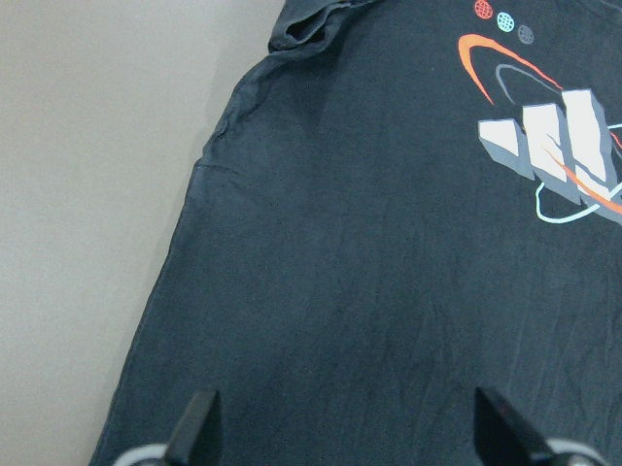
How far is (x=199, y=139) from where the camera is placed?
0.252m

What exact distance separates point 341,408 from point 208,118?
0.178 meters

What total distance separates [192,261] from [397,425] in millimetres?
148

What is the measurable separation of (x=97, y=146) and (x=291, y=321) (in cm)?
13.7

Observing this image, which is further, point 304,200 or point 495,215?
point 495,215

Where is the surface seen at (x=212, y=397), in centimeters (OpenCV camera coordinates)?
(-2.9, 4.7, 13.1)

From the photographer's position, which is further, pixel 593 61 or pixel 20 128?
pixel 593 61

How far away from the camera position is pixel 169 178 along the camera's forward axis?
0.243 metres

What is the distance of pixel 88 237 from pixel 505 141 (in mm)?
274

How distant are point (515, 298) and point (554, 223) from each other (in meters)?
0.066

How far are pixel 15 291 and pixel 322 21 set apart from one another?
0.675 feet

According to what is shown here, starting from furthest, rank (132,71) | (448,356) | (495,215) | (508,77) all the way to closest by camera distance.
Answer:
(508,77) > (495,215) > (448,356) > (132,71)

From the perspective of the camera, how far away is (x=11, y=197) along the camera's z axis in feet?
0.709

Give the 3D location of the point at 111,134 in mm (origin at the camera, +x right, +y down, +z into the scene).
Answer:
(-105, -53, 237)

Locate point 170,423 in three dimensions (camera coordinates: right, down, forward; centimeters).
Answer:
(-6.8, 9.2, 21.9)

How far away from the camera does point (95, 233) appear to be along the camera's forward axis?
22.7cm

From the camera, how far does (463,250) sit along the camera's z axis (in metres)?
0.292

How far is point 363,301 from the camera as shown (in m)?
0.264

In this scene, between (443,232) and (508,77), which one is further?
(508,77)

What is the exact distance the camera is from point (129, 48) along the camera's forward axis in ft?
0.807

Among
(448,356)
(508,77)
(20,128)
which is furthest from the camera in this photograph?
(508,77)

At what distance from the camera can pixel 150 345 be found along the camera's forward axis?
0.223 m

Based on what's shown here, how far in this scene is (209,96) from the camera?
0.843 feet
